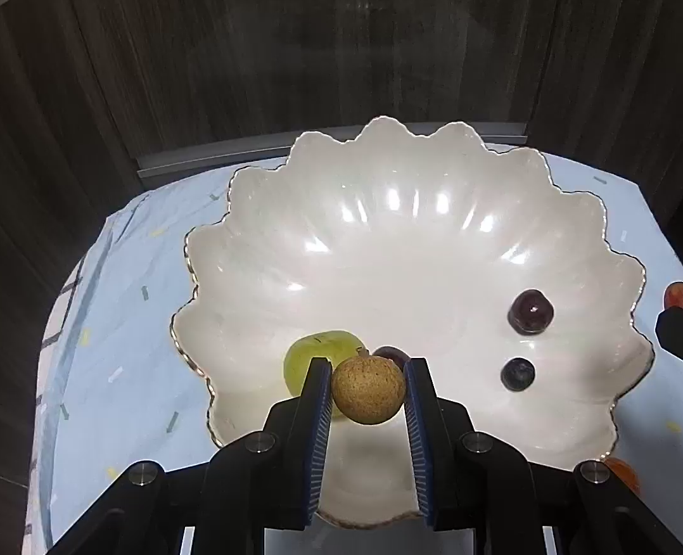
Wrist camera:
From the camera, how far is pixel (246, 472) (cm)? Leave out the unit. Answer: 6.7
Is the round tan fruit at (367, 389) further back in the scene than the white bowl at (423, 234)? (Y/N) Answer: N
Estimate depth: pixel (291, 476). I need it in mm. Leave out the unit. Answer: 70
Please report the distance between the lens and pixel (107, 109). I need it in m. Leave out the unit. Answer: 0.421
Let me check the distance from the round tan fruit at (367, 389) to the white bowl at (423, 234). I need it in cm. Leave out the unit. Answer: 21.1
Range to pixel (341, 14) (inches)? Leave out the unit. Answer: 14.4
